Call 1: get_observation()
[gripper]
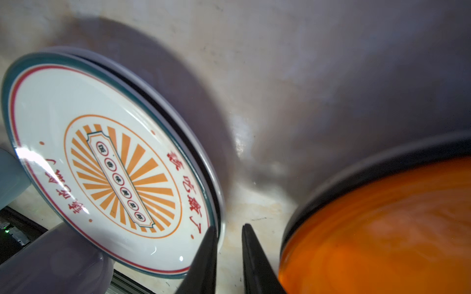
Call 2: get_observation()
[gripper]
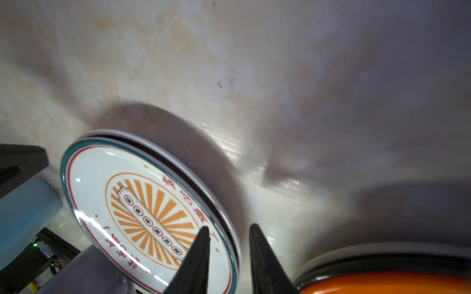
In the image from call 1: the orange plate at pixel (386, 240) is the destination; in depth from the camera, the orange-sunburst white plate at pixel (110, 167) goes closer
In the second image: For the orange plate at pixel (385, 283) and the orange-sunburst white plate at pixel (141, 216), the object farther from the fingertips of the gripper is the orange-sunburst white plate.
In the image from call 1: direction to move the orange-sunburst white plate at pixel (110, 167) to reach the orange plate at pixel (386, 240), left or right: right
